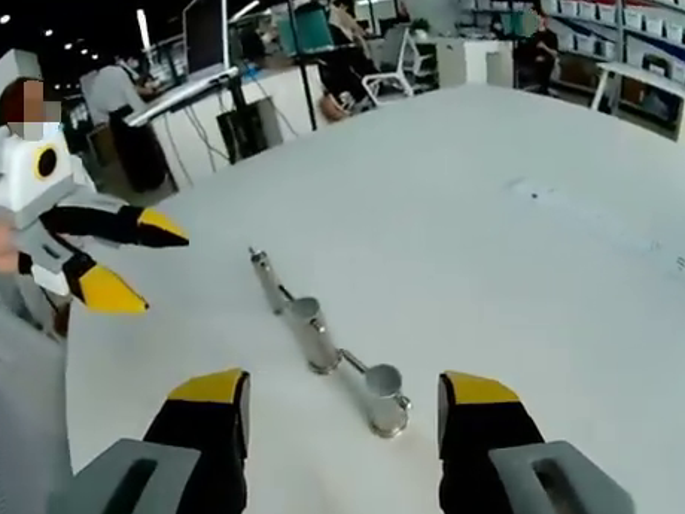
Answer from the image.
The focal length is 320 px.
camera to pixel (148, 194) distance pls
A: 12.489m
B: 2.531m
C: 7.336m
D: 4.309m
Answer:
B
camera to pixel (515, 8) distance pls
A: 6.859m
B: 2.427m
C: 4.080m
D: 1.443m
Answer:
B
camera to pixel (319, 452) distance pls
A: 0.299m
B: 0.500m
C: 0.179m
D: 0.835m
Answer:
C
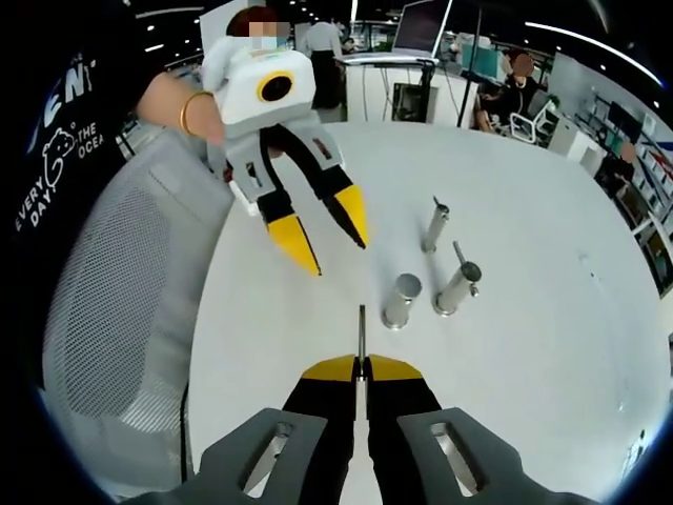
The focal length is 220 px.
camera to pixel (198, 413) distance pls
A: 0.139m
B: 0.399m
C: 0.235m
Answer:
A
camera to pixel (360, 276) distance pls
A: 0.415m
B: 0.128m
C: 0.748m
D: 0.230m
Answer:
D
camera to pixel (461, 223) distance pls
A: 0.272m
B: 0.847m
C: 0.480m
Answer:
A
